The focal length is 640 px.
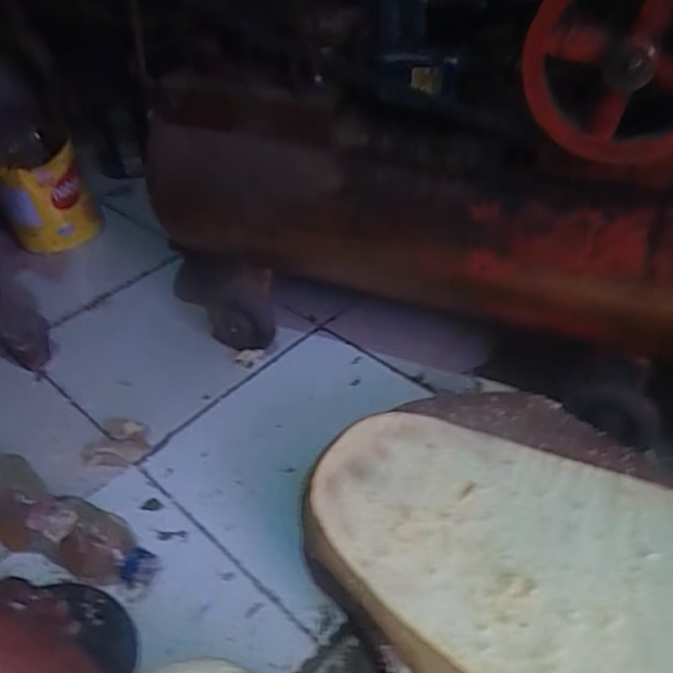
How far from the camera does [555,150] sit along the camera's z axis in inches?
20.88

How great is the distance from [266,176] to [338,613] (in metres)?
0.431

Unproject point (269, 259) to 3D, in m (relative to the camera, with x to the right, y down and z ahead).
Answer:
(-0.080, -0.092, 0.758)

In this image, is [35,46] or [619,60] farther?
[35,46]

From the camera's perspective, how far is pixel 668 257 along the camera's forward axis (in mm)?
533

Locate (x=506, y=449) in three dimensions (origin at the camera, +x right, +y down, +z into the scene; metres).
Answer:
(0.154, 0.102, 0.580)

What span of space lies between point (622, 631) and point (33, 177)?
2.974 feet

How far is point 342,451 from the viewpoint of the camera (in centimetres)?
57.0

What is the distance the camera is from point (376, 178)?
0.611m

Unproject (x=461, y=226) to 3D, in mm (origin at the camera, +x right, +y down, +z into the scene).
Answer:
(116, -103, 594)

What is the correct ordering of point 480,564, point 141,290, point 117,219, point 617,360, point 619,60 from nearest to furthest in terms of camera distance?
point 619,60
point 480,564
point 617,360
point 141,290
point 117,219

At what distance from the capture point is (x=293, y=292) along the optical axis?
842 millimetres

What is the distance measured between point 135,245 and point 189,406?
0.379m

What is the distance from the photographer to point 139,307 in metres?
0.899

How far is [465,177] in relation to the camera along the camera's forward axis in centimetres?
57.2

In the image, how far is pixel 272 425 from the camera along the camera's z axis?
0.720 metres

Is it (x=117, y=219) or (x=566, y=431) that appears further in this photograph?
(x=117, y=219)

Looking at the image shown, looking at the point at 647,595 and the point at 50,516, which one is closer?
the point at 647,595

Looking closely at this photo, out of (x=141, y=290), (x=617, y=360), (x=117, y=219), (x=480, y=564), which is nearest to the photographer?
(x=480, y=564)

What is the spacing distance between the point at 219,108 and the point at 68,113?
2.256 ft

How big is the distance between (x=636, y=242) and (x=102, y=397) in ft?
1.968

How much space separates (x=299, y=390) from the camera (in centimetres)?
76.0

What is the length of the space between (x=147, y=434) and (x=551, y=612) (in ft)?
1.496
